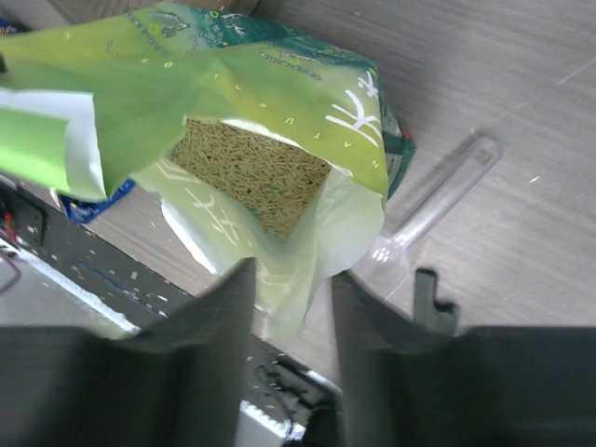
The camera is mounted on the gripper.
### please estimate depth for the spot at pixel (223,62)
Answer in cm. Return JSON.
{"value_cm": 17.0}

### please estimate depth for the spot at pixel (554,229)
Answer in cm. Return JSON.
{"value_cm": 30.8}

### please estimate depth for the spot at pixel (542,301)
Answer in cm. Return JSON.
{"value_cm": 32.8}

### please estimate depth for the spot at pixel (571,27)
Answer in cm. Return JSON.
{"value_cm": 26.6}

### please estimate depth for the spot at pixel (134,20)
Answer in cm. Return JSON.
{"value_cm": 20.1}

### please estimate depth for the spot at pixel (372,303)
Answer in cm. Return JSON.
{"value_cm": 9.7}

